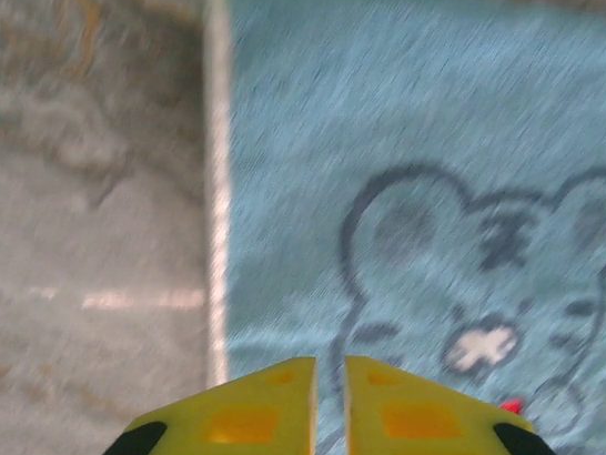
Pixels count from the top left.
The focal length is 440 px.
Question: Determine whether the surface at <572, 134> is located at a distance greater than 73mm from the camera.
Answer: Yes

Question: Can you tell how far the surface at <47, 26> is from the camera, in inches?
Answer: 4.8

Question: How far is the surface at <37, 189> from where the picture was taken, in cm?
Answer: 13.5

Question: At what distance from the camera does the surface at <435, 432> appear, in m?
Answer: 0.072

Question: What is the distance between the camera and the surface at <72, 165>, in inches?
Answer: 5.3

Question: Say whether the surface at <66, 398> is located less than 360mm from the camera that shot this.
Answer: Yes

